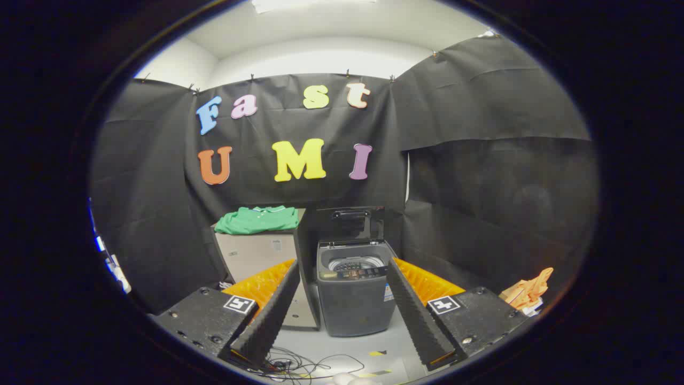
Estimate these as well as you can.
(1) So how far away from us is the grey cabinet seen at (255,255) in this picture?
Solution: 0.570 m.
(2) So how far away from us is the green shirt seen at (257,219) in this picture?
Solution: 0.647 m.
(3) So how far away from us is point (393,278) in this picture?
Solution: 0.119 m.
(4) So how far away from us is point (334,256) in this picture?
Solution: 0.851 m.
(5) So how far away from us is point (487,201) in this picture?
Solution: 0.599 m.
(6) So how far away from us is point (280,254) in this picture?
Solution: 0.583 m.
